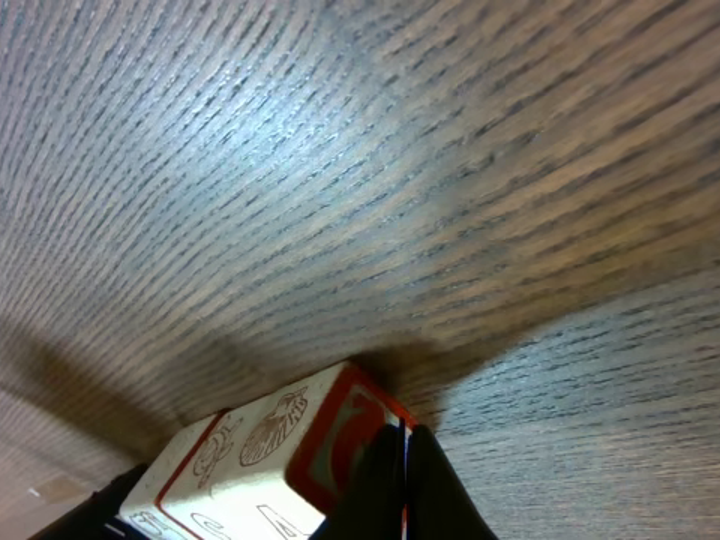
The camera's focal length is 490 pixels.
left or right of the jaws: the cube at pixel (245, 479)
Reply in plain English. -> Relative to the end effector, the cube at pixel (245, 479) falls on the left.
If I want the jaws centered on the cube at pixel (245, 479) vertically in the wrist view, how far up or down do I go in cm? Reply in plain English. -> From the hand camera's perspective, the cube at pixel (245, 479) is offset from the gripper centerline by 0.4 centimeters down.
